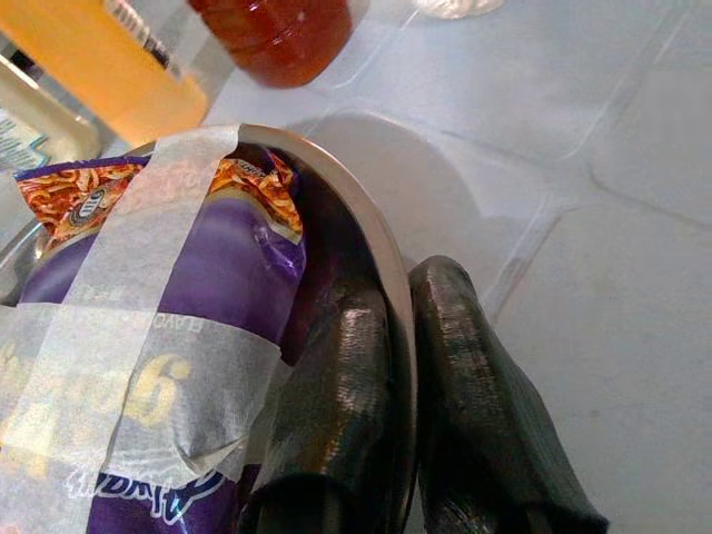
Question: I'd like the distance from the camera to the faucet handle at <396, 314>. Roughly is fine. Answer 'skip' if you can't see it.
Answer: skip

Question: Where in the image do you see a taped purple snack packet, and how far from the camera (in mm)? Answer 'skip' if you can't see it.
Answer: <167, 335>, 95 mm

